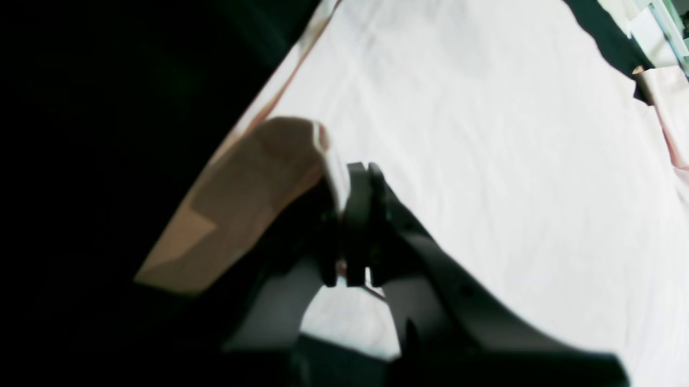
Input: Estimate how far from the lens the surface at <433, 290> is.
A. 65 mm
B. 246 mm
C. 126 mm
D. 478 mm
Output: A
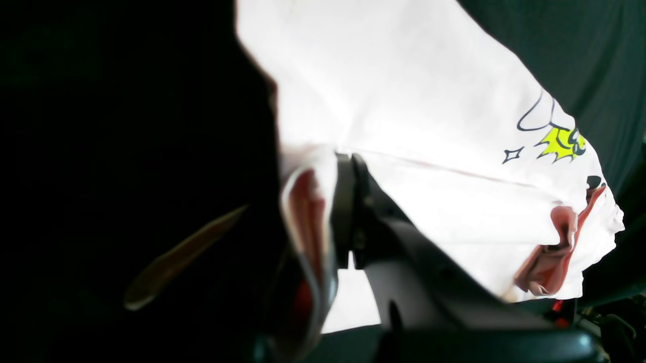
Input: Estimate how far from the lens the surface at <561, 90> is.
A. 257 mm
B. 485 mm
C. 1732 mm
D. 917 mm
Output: A
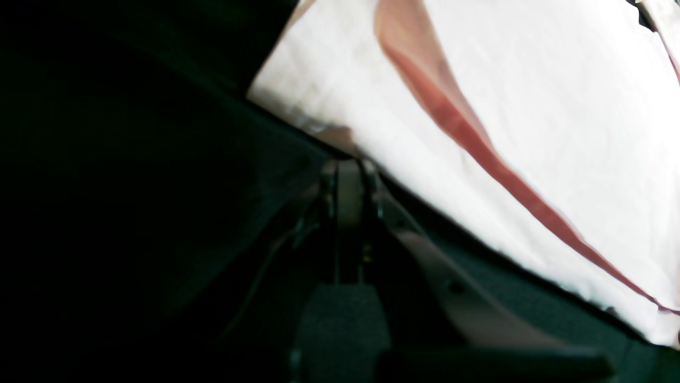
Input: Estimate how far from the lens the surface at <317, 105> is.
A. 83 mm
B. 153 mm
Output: B
